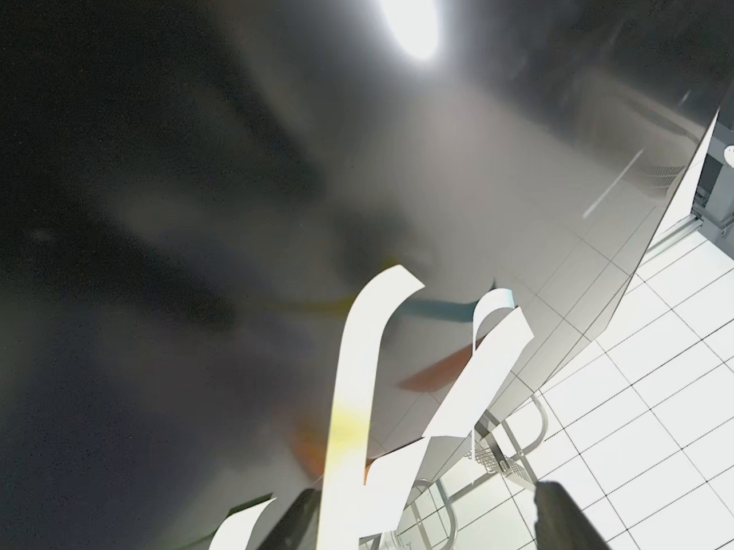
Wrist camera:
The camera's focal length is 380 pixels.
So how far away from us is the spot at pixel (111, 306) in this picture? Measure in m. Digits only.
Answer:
0.065
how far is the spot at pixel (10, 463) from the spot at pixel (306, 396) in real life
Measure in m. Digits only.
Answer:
0.064
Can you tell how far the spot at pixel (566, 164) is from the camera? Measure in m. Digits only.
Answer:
0.113
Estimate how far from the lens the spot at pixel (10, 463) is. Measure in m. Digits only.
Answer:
0.077
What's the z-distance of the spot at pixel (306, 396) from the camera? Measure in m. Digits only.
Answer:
0.122
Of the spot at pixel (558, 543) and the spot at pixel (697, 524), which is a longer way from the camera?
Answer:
spot at pixel (697, 524)
